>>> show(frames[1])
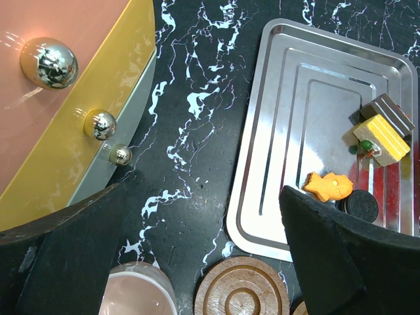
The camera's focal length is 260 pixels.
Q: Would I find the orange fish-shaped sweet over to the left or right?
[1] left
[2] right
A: [2]
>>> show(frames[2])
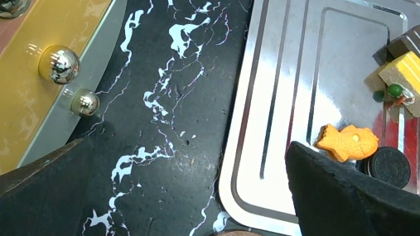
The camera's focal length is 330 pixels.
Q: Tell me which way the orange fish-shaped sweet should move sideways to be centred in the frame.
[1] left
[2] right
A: [1]
